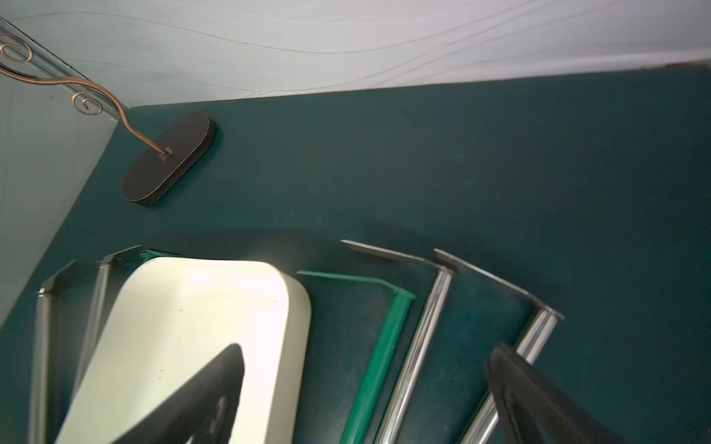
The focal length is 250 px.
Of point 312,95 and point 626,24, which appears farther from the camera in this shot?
point 312,95

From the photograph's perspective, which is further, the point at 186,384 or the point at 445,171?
the point at 445,171

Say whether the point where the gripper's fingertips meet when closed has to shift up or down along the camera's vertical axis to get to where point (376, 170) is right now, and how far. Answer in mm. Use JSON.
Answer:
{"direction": "up", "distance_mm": 122}

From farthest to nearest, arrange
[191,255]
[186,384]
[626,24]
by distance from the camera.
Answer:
1. [191,255]
2. [626,24]
3. [186,384]

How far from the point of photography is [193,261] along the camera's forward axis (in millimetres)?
331

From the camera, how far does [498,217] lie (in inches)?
12.80

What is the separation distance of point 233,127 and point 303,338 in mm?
433

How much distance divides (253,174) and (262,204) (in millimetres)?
69

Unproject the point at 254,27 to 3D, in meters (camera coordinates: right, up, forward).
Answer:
(-0.180, 0.306, 0.426)

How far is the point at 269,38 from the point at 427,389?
55.0cm

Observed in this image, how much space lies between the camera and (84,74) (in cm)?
60.6

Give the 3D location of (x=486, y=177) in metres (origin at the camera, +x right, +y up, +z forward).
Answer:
(0.178, 0.054, 0.349)

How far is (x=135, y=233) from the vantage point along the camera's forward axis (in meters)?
0.48

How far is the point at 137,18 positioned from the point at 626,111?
79.5cm

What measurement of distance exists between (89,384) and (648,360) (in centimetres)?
61.0

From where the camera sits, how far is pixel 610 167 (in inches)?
12.35

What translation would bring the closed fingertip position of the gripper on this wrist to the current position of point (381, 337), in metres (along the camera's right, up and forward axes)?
(0.027, -0.084, 0.208)

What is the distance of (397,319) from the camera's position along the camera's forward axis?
30.6cm

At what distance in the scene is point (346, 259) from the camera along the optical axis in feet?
1.16

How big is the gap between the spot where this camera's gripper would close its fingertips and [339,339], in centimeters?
24.2

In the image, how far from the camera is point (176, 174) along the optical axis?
1.632 ft

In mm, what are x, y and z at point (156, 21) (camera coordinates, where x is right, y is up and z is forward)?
(-365, 331, 447)

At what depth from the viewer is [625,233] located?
28.4cm

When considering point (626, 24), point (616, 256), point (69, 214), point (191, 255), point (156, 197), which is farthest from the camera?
point (69, 214)

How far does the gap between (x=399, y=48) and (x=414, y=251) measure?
308mm

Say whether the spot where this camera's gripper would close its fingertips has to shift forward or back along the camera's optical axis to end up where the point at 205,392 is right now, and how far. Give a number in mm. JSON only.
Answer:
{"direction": "back", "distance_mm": 22}
